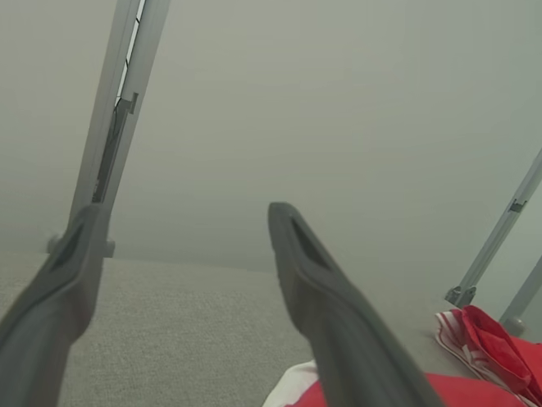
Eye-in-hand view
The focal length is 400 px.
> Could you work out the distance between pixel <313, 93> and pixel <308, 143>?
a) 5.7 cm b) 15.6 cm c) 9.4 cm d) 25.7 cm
c
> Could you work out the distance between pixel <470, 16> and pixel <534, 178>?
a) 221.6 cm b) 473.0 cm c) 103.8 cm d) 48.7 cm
d
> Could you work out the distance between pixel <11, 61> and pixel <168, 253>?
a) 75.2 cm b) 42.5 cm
b
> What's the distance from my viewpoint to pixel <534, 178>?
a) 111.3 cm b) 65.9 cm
a
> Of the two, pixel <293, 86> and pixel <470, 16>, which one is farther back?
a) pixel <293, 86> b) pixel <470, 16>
b
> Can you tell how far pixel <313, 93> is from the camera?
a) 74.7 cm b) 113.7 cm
a
